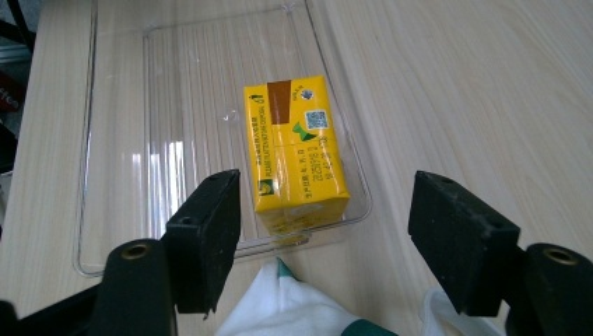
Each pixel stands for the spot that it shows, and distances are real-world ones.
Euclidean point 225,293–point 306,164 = 13.6cm
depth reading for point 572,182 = 24.7cm
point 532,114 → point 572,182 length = 6.7cm
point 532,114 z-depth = 27.2cm
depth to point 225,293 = 21.6cm
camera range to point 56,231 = 23.7cm
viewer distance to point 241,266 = 22.3cm
